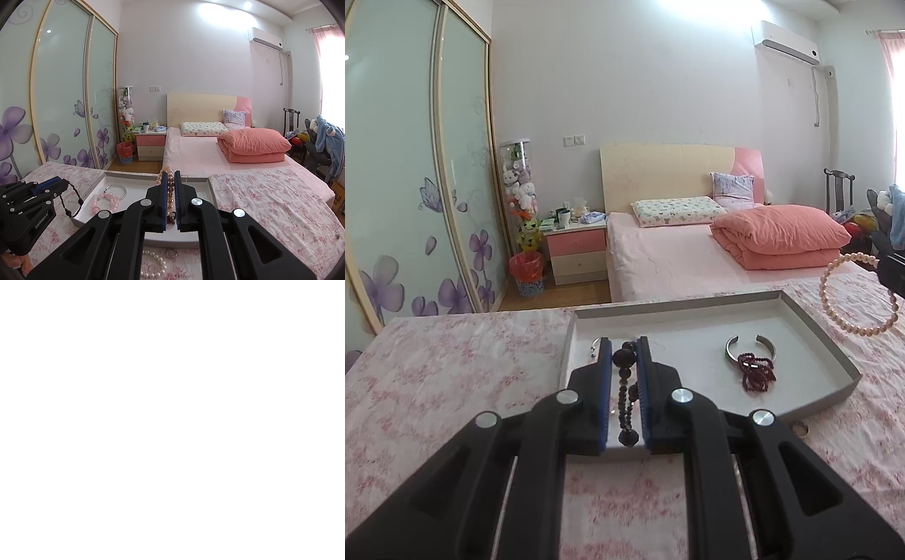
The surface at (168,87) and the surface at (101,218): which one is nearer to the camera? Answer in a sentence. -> The surface at (101,218) sits closer.
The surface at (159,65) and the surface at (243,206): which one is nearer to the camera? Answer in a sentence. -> The surface at (243,206) sits closer.
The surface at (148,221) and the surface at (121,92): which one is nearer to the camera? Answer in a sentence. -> The surface at (148,221) sits closer.
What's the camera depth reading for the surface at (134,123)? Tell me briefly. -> Around 2.30 m.
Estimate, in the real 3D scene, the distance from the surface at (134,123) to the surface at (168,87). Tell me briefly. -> ~0.84 m
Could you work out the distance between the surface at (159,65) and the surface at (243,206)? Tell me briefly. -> About 2.25 m apart.
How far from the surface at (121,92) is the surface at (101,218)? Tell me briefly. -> About 2.25 m.
